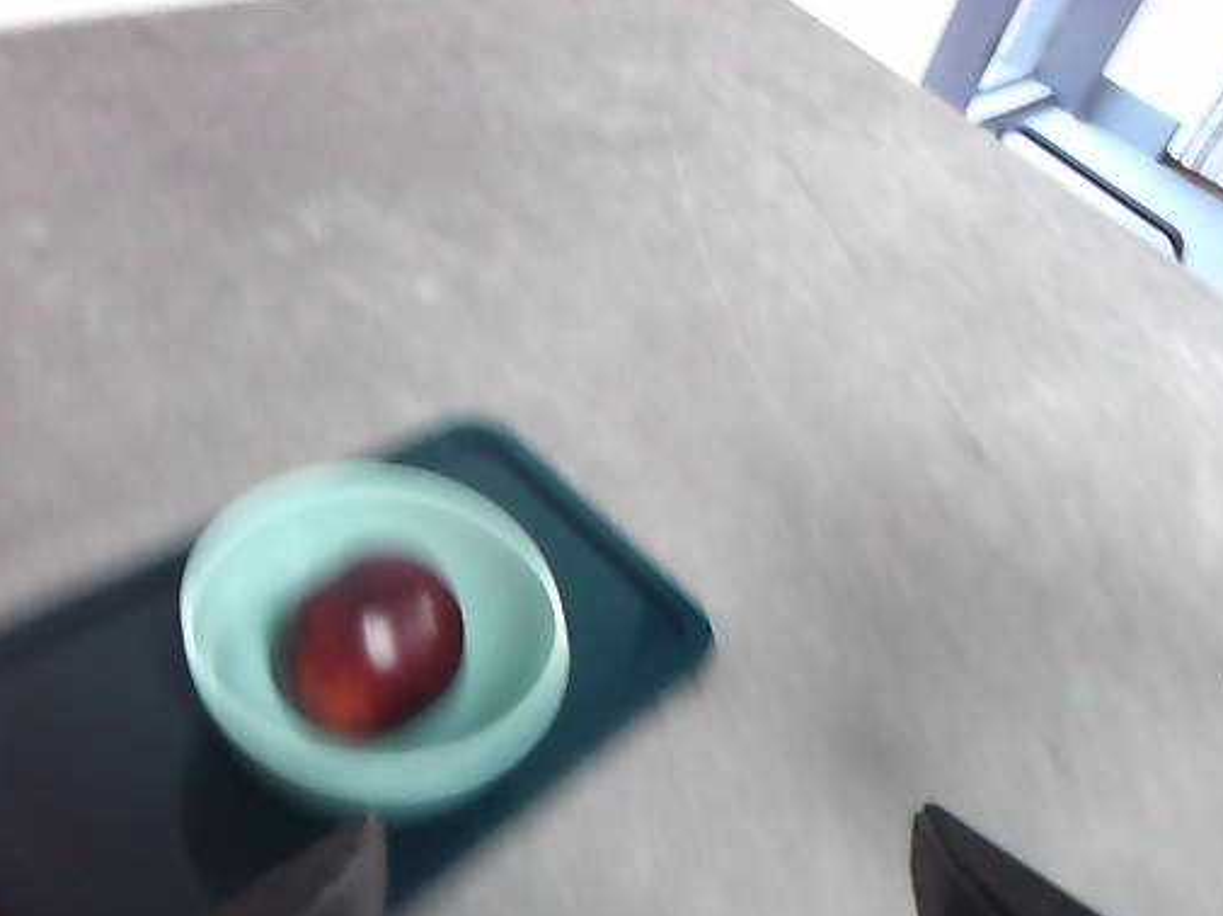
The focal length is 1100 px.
Operator: How much distance separates the camera from the plum at pixel (374, 643)? Round it.
Robot: 0.35 metres
Operator: Range to the bowl at pixel (224, 628)? Round it.
Robot: 0.37 metres
Operator: What's the actual width across the plum at pixel (374, 643)? Round it.
Robot: 0.06 metres
Operator: Can you estimate how far the plum at pixel (374, 643) is from the bowl at pixel (224, 628)? Round it.
Robot: 0.06 metres
